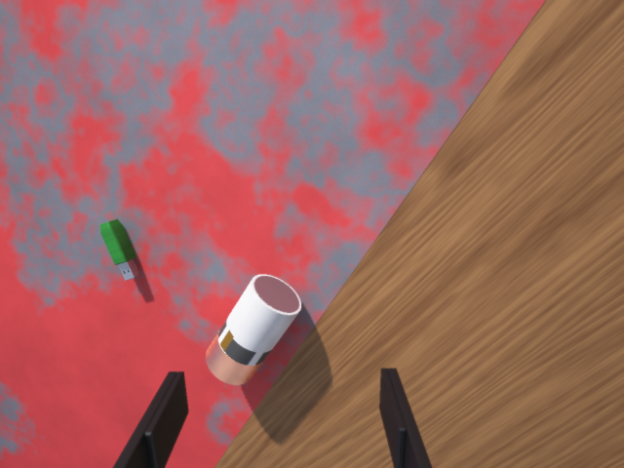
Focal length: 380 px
- estimated depth of the plug at 120,248: 24.3 cm
- camera depth of the battery at 253,329: 20.8 cm
- point-to-point distance the plug at 120,248–the spot at 136,379: 11.1 cm
